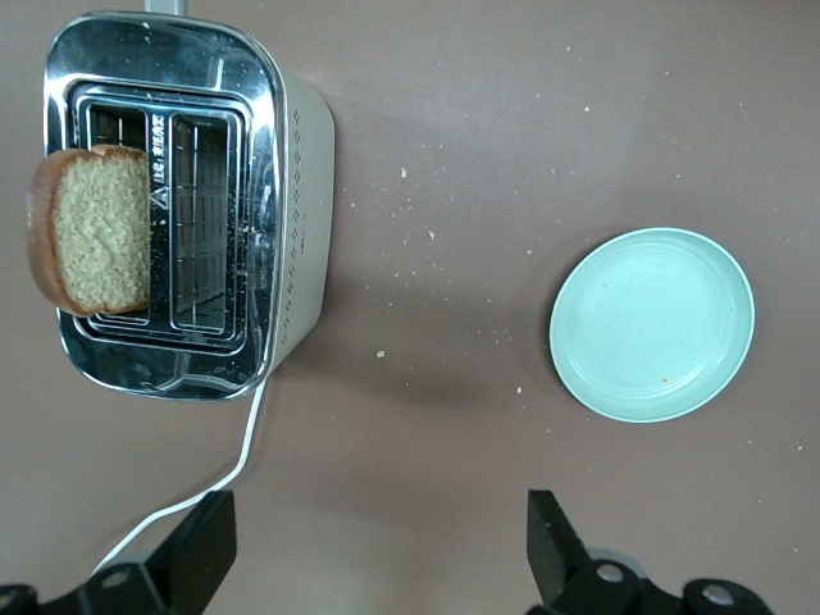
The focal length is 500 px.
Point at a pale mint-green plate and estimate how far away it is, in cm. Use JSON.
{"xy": [654, 320], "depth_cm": 50.2}
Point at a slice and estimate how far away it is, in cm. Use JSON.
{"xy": [86, 199], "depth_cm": 28.8}
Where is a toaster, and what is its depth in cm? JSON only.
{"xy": [235, 135], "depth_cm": 30.0}
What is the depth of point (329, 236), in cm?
47.7
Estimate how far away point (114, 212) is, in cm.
30.9
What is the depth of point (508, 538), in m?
0.571
